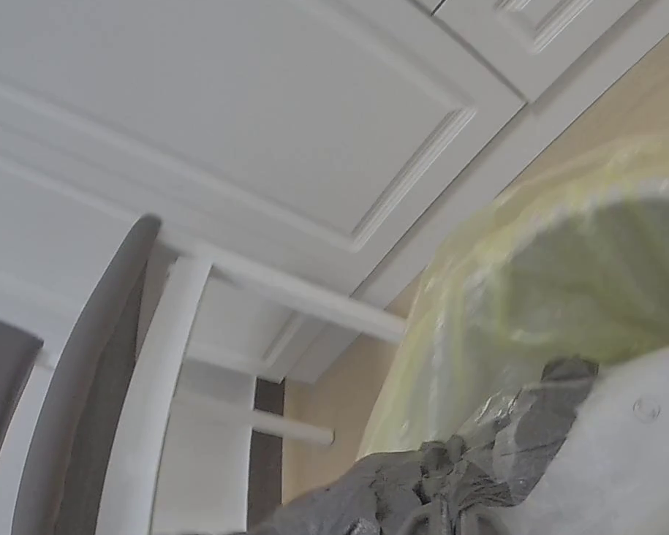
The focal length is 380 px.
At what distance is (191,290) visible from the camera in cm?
40.3

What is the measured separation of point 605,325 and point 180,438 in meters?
1.008

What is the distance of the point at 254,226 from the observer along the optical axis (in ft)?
2.040

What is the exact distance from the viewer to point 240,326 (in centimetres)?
78.4

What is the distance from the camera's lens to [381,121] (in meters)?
0.500

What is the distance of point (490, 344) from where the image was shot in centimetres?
18.0

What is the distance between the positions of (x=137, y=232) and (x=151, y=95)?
21.0 centimetres

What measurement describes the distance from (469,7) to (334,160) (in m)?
0.266

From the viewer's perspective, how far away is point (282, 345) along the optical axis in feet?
2.718

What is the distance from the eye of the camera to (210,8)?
0.409 metres

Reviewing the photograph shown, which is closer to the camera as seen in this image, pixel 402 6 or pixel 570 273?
pixel 570 273

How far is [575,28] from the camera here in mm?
379

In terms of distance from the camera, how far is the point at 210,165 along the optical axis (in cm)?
55.0

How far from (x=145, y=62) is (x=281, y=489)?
0.956 m

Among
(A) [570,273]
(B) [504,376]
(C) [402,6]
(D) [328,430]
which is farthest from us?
(D) [328,430]

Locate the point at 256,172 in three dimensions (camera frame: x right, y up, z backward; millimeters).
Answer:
(-115, 135, -558)

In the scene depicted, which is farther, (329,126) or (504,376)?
(329,126)

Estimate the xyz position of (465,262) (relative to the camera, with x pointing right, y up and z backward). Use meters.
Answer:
(0.066, 0.004, -0.185)

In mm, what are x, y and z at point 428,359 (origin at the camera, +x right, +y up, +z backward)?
(48, -47, -189)

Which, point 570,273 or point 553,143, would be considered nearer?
point 570,273

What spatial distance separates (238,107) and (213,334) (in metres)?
0.471

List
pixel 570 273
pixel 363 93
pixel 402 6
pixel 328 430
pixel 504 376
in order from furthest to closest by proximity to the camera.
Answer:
pixel 328 430, pixel 363 93, pixel 402 6, pixel 504 376, pixel 570 273

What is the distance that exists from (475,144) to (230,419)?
2.109ft
